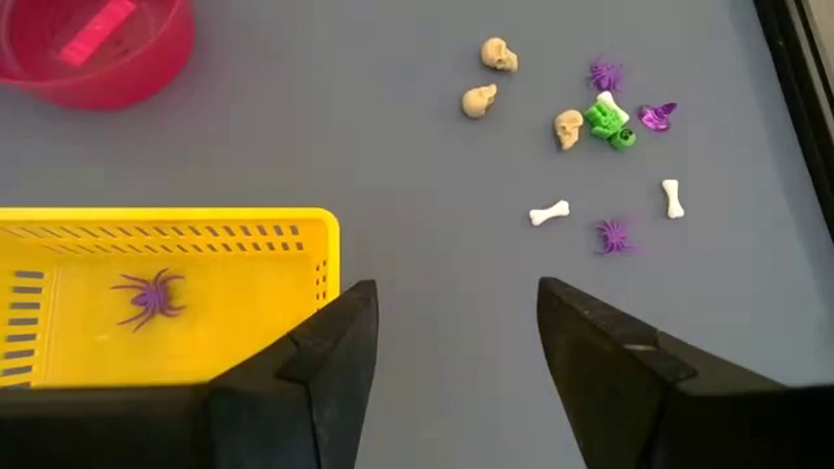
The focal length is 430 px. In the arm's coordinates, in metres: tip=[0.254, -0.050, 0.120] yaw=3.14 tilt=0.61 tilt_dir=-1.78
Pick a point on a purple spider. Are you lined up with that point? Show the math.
Purple spider: at (154, 298)
Spot straight below the gripper: (401, 322)
Gap right in the image: about -0.125 m
Gap up in the image: about 0.010 m
Image right, in the arm's axes = (cos(yaw), sin(yaw)) = (cos(3.14), sin(3.14)) = (-1.000, 0.002)
Image up, in the arm's axes = (-sin(yaw), cos(yaw)) = (-0.002, -1.000)
Move = gap right * image right + gap up * image up = -0.125 * (-1.000, 0.002) + 0.010 * (-0.002, -1.000) = (0.125, -0.010) m
Target = tip + move = (0.254, -0.050) + (0.125, -0.010) = (0.379, -0.060) m
Distance to move = sqrt(0.125^2 + (-0.010)^2) = 0.125 m
Lined up (within 0.02 m)? 0.125 >= 0.02, so no
